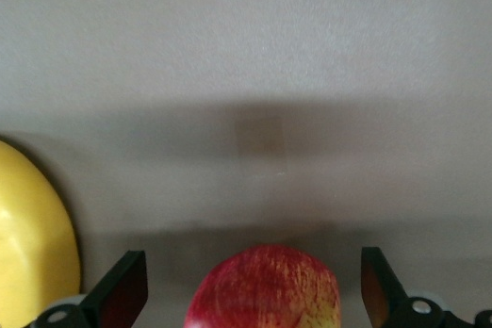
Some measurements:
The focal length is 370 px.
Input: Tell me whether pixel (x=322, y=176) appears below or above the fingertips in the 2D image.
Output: above
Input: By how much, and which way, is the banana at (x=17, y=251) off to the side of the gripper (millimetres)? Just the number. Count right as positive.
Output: -108
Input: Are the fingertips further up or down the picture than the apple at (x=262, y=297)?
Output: up
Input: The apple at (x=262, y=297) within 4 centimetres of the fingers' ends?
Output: yes
